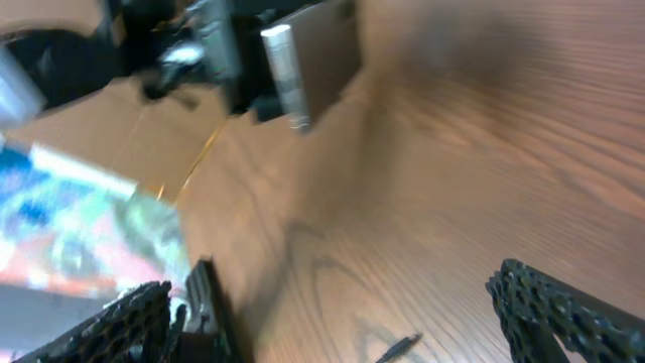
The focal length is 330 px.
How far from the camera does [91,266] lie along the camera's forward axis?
0.884 meters

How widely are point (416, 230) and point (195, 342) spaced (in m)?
0.321

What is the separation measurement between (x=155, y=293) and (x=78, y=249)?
3.210 ft

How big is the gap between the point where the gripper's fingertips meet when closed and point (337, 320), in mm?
291

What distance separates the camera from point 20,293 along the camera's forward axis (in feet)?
1.060

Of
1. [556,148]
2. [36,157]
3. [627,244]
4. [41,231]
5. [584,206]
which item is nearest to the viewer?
[627,244]

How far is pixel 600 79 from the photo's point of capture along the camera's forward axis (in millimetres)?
272

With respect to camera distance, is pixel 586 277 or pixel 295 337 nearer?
pixel 586 277

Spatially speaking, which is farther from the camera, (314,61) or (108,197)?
(108,197)

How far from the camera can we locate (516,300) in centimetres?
8.1

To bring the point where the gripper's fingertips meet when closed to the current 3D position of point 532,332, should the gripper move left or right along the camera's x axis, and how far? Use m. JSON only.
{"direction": "right", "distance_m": 0.052}

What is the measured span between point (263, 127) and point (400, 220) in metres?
0.426

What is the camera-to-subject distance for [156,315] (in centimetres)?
8.6

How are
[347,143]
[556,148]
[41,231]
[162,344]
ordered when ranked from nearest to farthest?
[162,344]
[556,148]
[347,143]
[41,231]

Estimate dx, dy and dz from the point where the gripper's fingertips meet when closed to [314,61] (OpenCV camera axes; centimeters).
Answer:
(-0.3, -12.1, 14.2)

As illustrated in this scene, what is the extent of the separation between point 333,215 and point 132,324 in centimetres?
36.3

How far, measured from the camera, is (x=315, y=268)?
1.361ft

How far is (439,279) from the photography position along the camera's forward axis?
0.298m

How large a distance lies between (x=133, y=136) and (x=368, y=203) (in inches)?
26.11

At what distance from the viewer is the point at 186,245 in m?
0.722

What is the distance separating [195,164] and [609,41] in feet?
2.813

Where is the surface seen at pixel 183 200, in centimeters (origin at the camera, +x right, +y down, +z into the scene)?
(-35.6, 5.4, 85.7)

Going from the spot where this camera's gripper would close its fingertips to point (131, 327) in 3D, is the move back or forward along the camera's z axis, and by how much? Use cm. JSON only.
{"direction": "back", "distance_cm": 1.9}

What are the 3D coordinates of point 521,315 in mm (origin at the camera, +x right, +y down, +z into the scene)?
(50, 33, 79)

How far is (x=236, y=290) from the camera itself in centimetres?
51.8

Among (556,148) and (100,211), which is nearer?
(556,148)

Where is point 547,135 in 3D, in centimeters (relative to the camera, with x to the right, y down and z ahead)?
(20.0, -3.9, 28.4)
